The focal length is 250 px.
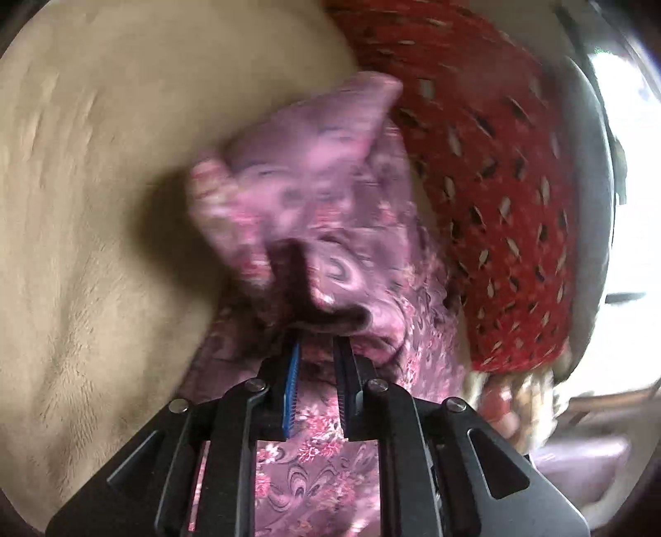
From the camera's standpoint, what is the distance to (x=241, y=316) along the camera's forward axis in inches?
4.84

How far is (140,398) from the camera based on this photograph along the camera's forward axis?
85 millimetres

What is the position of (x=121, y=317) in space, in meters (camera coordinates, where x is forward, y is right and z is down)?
(0.084, -0.086, 0.020)

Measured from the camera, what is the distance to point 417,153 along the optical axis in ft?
1.070

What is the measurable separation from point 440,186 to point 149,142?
14.69 inches

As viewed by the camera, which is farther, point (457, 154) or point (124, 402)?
point (457, 154)

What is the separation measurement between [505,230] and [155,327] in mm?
449

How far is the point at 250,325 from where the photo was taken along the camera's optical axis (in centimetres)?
12.3

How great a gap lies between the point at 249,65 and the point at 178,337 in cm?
19.0

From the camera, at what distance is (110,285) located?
80 mm

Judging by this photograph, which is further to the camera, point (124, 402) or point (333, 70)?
point (333, 70)

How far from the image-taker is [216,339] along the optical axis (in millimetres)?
114

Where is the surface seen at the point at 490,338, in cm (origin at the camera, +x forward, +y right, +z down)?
(49.7, 41.0, 16.5)

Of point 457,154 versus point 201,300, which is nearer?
point 201,300

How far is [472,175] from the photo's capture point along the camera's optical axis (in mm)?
304

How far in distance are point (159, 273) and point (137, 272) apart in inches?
0.42

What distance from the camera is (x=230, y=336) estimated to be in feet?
0.384

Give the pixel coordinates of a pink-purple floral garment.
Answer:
[331,198]
